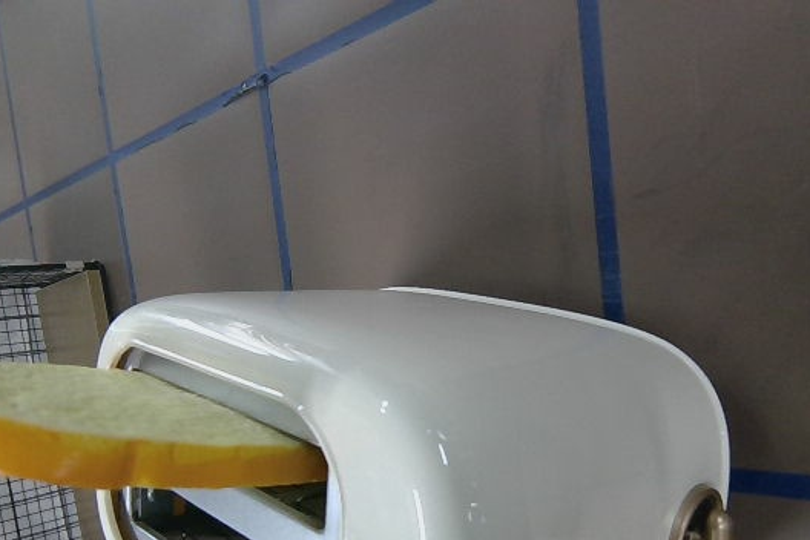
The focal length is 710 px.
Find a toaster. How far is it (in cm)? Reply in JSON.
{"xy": [513, 441], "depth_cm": 18.6}
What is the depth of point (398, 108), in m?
0.39
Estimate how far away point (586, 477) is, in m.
0.20
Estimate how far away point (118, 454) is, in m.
0.18
